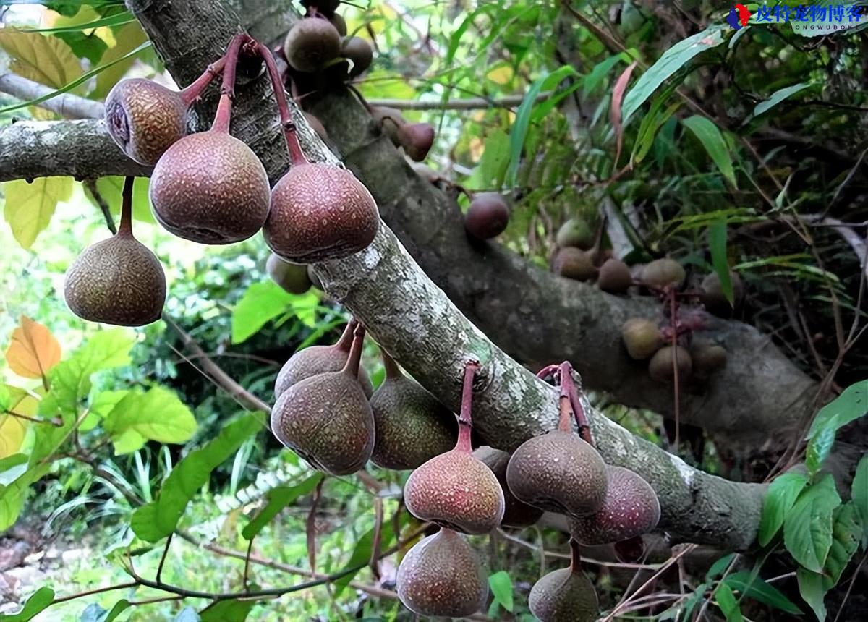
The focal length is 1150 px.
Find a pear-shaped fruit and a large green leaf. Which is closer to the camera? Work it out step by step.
Pear-shaped fruit: pixel (328, 419), depth ≈ 43.2 cm
Large green leaf: pixel (189, 481), depth ≈ 60.3 cm
Comparison: 43.2 < 60.3
Closer to the camera: pear-shaped fruit
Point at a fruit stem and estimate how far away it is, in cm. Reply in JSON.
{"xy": [283, 108], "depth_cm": 39.3}
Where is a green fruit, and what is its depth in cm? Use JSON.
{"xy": [408, 422], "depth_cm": 45.8}
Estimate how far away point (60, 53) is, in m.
0.671
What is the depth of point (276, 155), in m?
0.412
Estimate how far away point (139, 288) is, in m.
0.415
